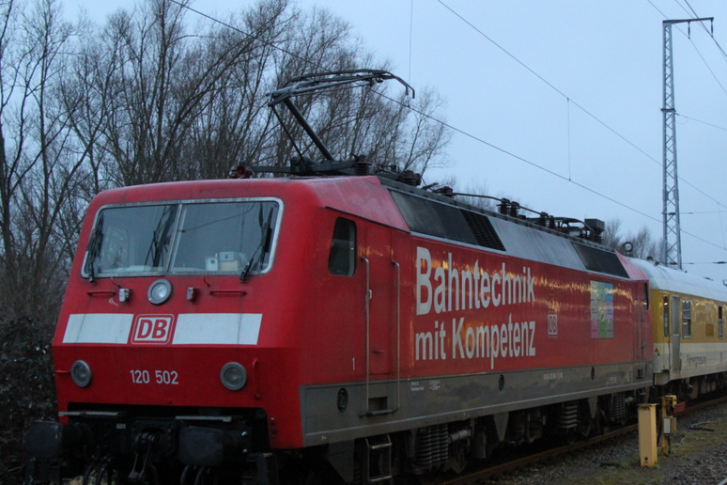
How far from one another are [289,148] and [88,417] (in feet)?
44.7

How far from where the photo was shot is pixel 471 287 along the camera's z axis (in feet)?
34.6

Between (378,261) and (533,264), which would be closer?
(378,261)

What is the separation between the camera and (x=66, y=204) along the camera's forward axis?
2053 centimetres

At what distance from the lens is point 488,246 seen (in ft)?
36.6

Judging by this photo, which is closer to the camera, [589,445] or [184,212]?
[184,212]

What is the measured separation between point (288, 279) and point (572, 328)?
7.74 metres

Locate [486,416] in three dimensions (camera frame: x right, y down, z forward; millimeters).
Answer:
(1629, 2316, 11547)

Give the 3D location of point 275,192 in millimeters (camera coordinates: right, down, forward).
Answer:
(-769, -440, 7689)

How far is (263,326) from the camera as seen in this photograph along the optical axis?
7.16 metres

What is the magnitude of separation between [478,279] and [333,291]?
340 cm

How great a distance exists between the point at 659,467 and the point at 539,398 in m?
2.35

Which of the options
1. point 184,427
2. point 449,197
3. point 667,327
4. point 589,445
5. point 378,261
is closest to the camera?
point 184,427

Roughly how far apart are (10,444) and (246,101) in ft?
39.8

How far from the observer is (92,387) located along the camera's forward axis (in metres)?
7.77

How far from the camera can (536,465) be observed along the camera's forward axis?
43.9 ft

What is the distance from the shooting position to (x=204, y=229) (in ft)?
25.7

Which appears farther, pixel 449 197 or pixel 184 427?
pixel 449 197

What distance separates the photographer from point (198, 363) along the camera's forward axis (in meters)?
7.27

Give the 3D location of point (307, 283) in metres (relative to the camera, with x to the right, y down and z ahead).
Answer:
(-0.47, 0.35, 7.39)

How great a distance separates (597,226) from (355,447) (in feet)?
33.0

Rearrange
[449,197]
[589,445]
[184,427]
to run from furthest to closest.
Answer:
[589,445], [449,197], [184,427]

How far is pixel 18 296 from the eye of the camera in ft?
55.1
